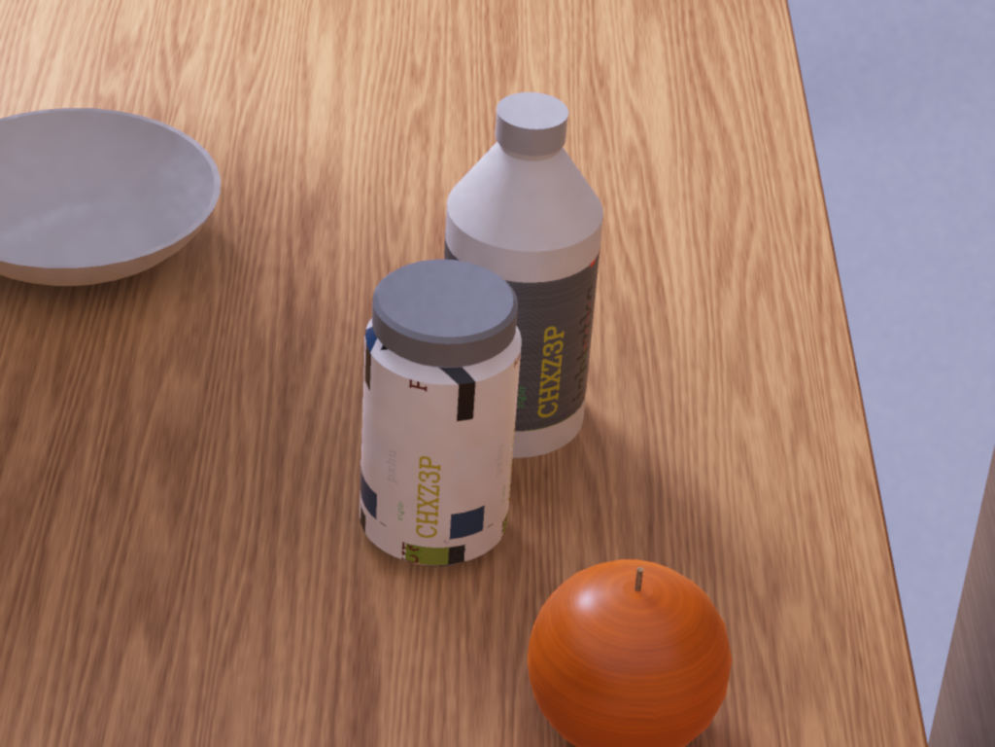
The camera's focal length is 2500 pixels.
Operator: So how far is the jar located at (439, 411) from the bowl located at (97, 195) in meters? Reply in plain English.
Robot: approx 0.334 meters
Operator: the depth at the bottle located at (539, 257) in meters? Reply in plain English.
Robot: 1.049 meters, roughly.
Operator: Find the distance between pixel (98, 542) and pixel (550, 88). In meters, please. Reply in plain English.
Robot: Approximately 0.443 meters.
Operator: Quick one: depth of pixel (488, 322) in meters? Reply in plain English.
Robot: I'd estimate 0.987 meters.
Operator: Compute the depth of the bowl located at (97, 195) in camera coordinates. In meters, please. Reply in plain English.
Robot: 1.257 meters from the camera.
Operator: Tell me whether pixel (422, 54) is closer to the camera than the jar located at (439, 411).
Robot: no
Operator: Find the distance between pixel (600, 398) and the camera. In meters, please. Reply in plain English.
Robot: Close to 1.151 meters.
